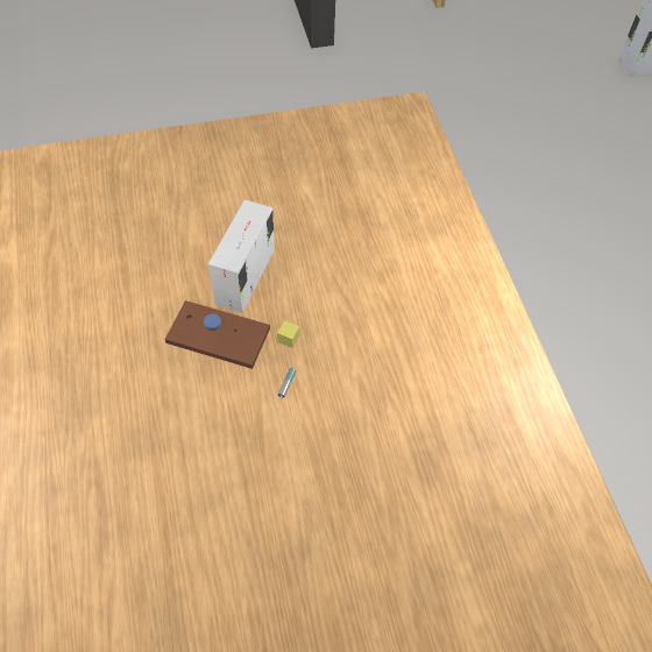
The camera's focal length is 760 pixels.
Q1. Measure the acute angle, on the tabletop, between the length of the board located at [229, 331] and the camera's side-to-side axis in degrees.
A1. 18

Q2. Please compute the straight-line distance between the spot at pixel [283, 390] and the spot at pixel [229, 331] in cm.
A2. 12

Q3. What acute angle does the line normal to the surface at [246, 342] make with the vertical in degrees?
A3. 0

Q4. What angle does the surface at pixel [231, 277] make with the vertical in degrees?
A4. 1

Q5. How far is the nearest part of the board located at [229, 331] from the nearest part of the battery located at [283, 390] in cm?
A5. 5

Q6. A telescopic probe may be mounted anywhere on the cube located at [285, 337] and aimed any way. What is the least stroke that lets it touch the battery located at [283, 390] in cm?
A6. 4

